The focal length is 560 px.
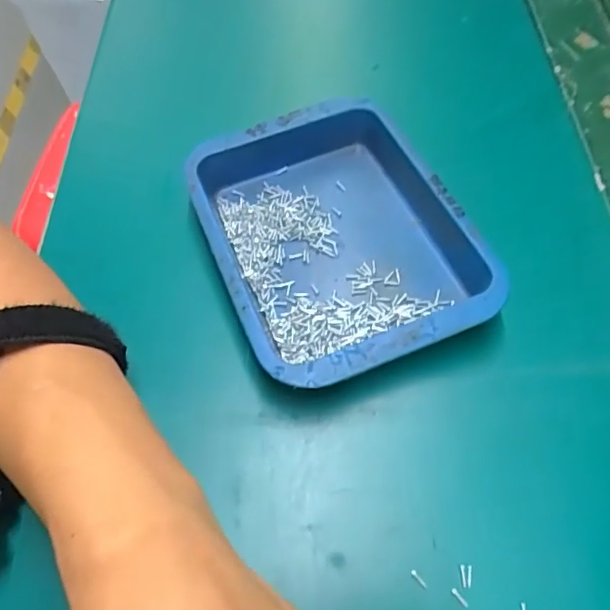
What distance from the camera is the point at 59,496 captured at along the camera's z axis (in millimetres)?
167

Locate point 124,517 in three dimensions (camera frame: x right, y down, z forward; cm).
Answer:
(-5.1, 6.1, 16.0)

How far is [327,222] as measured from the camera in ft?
0.989

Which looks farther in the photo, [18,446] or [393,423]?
[393,423]

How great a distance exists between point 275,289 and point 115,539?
0.149 meters

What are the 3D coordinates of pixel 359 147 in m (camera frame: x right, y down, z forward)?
(0.032, -0.092, 0.329)

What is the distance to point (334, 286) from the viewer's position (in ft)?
0.911

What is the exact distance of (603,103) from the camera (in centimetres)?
34.3

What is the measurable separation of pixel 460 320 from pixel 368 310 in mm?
46

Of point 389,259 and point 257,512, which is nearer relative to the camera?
point 257,512

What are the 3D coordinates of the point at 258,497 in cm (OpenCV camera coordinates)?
(-1.9, 8.0, 23.4)

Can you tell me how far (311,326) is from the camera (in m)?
0.266

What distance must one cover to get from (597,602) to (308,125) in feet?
0.856

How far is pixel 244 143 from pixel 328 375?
142 mm

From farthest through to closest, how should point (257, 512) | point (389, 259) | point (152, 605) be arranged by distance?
point (389, 259), point (257, 512), point (152, 605)

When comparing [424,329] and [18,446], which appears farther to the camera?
[424,329]

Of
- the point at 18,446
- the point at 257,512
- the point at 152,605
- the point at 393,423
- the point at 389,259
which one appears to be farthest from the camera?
the point at 389,259

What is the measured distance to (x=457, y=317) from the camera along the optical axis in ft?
0.804

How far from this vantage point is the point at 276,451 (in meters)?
0.246

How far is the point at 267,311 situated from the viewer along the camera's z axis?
275 millimetres

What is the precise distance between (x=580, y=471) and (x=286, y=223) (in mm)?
181

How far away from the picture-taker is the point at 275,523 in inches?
9.02

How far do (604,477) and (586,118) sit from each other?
8.47 inches
